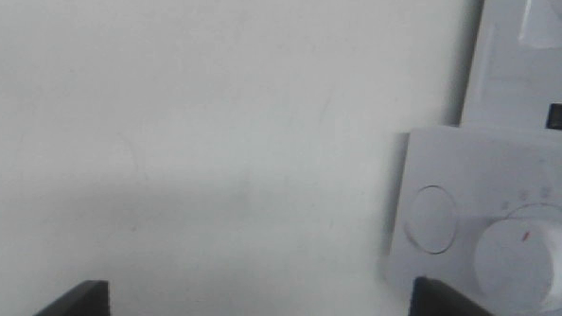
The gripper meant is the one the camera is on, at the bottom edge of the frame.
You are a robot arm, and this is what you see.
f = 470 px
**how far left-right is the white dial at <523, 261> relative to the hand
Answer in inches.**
Roughly 4.1 inches right.

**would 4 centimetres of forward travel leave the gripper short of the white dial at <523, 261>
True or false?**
True

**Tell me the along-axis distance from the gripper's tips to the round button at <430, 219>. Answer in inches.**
Approx. 5.1 inches.

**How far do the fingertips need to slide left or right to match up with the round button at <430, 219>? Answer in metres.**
Approximately 0.095 metres right.

